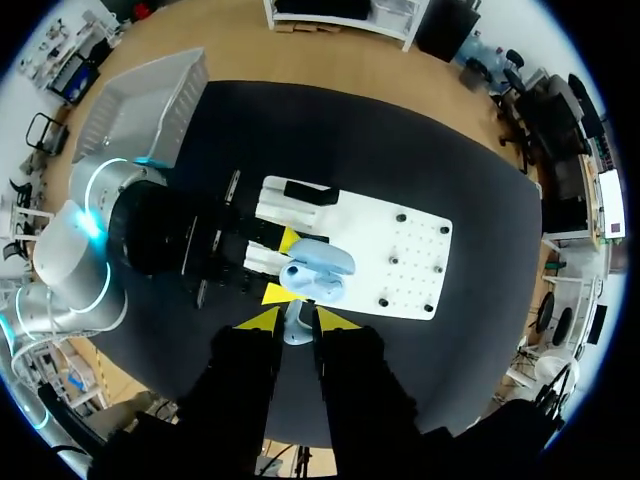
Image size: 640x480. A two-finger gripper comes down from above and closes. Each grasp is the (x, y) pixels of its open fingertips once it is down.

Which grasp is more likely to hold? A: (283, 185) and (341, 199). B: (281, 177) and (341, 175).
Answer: A

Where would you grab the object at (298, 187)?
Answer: [[307, 212], [313, 182]]

